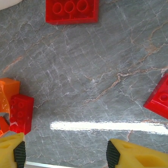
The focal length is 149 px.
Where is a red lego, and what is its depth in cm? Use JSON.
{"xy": [71, 10], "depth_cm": 17.6}
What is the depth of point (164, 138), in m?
0.181
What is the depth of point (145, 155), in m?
0.069
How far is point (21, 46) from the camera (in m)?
0.239
